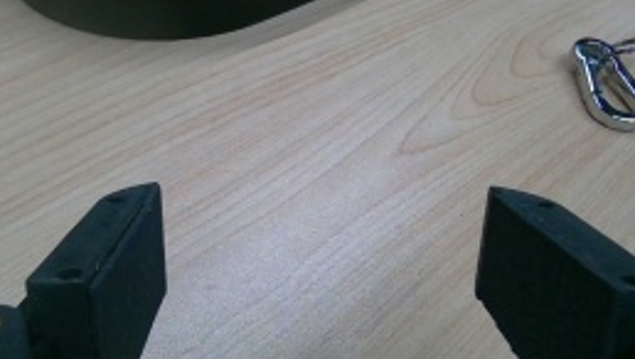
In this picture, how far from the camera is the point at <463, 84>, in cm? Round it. about 22 cm
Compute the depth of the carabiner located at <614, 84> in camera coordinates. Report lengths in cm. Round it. about 23 cm
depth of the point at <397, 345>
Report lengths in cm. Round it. about 14 cm
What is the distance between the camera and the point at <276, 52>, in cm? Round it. about 22 cm
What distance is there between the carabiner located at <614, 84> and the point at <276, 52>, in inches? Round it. about 5 in
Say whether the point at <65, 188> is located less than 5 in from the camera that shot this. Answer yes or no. no
